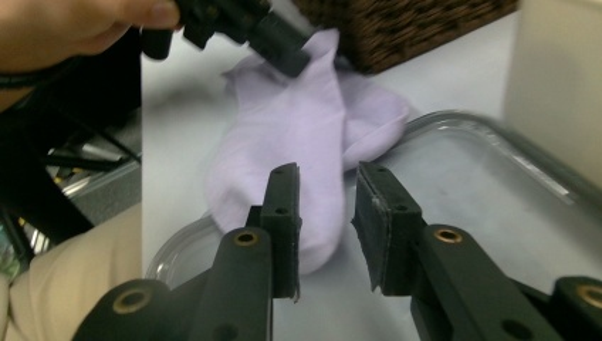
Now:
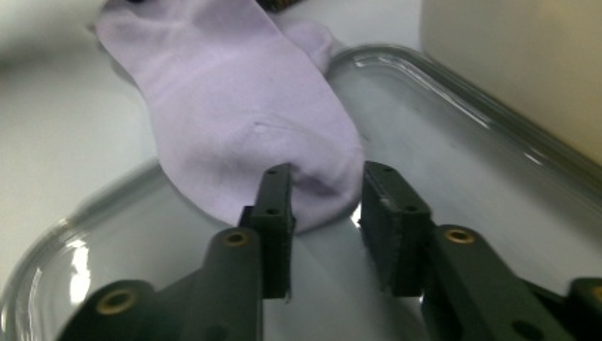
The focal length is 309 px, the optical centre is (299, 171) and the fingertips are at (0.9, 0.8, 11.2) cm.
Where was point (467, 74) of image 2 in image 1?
[546, 146]
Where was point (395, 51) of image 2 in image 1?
[476, 119]
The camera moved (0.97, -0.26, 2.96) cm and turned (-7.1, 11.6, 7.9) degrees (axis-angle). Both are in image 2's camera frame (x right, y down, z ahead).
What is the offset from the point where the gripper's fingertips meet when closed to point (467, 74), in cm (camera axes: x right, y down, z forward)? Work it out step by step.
Same point in image 1: (546, 146)
Lens distortion: small
With the camera's turn undone = (546, 146) rotated by (7.1, -11.6, -7.9) degrees = (454, 86)
Shift in x = 454 - 467 = -13 px
Pixels from centre = 454 - 299 = 155 px
Depth = (focal length × move right - pixels from centre × move ahead) / shift = (309 × 0.97 - 155 × 2.96) / (-13) = (299.73 - 458.8) / (-13) = -159.07 / (-13) = 12.2 cm
Right of the camera = (x - centre x) × depth / focal length = (467 - 299) × 12.2 / 309 = 6.6 cm
Down from the camera = (y - centre y) × depth / focal length = (74 - 171) × 12.2 / 309 = -3.8 cm
Offset = (right, down, depth) - fingertips = (6.6, -3.8, 12.2) - (0.9, 0.8, 11.2) = (5.7, -4.6, 1.0) cm
Between the fingers? no
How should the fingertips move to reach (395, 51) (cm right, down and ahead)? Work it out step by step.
Same point in image 1: (476, 119)
Lens distortion: small
With the camera's turn undone = (476, 119) rotated by (7.1, -11.6, -7.9) degrees = (394, 66)
Shift in y = 66 - 51 = 15 px
Pixels from centre = 66 - 171 = -105 px
Depth = (focal length × move down - pixels from centre × move ahead) / shift = (309 × (-0.26) - (-105) × 2.96) / 15 = (-80.34 - (-310.8)) / 15 = 230.46 / 15 = 15.4 cm
Right of the camera = (x - centre x) × depth / focal length = (395 - 299) × 15.4 / 309 = 4.8 cm
Down from the camera = (y - centre y) × depth / focal length = (51 - 171) × 15.4 / 309 = -6.0 cm
Offset = (right, down, depth) - fingertips = (4.8, -6.0, 15.4) - (0.9, 0.8, 11.2) = (3.9, -6.8, 4.2) cm
Between the fingers? no
